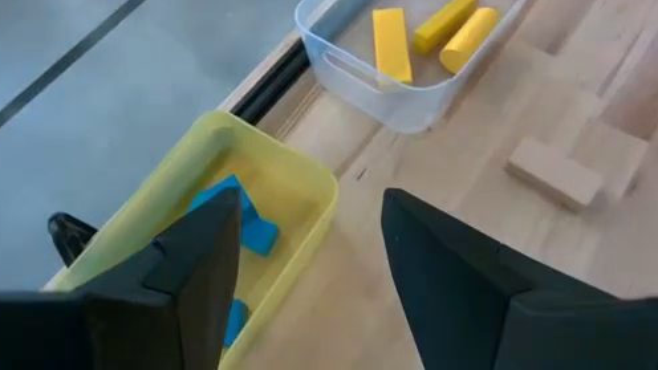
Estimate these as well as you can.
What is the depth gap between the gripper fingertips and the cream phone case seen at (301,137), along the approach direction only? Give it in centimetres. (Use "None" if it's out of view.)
None
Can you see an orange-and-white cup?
nope
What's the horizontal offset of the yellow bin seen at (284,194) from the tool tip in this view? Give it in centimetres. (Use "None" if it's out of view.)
0.7cm to the left
